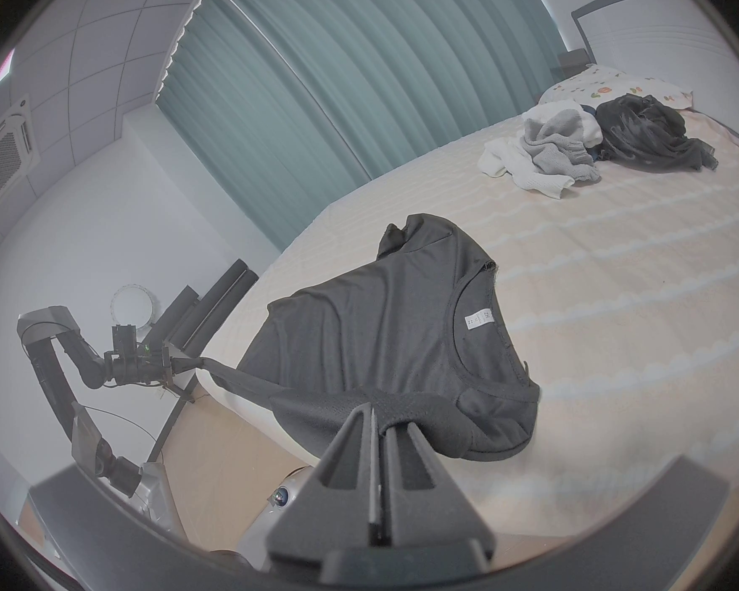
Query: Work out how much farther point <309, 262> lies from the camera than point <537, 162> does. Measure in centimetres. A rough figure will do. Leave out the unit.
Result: 48
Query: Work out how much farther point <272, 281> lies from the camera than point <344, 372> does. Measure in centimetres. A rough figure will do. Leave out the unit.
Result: 65
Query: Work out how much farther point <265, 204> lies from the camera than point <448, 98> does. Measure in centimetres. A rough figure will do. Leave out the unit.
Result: 118
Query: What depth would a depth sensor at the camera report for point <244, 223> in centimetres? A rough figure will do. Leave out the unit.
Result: 240
